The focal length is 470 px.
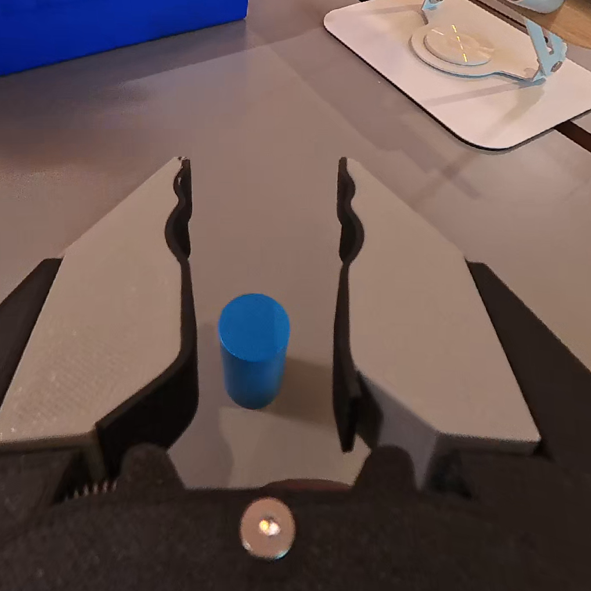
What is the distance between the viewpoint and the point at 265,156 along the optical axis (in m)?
0.33

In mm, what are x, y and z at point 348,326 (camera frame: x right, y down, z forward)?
(9, 4, 82)

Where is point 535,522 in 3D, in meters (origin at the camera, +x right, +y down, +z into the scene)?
(0.027, 0.025, 0.062)

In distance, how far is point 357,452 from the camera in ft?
0.77

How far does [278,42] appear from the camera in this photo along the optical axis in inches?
15.72

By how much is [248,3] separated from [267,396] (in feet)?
1.31

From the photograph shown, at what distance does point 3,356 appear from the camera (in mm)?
73

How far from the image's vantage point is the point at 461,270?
0.309 ft

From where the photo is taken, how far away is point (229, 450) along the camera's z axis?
0.23m

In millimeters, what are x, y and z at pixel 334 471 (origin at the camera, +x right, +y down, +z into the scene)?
(16, 75, 231)

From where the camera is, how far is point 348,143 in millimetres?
339

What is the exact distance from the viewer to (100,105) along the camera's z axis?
1.105ft

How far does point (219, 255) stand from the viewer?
11.05 inches
